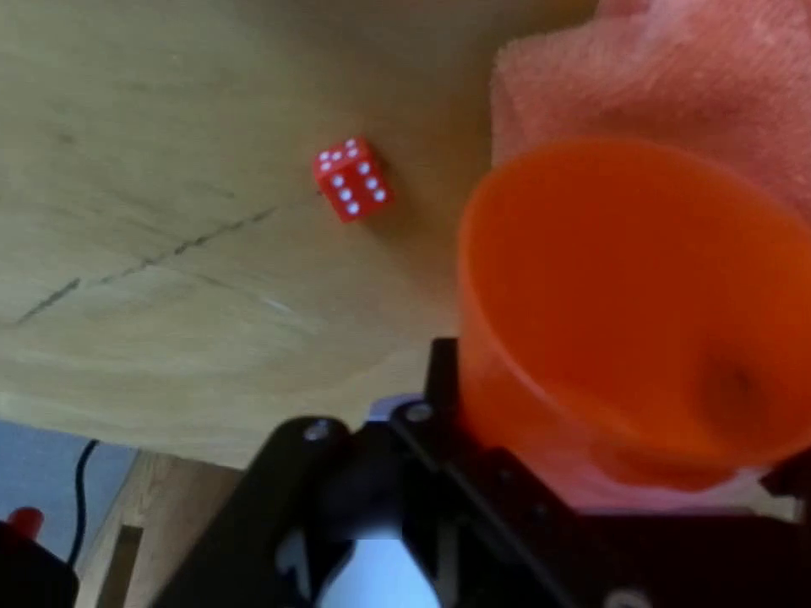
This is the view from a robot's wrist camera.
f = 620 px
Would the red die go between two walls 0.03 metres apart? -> Yes.
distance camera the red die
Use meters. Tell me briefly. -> It's about 0.150 metres away.
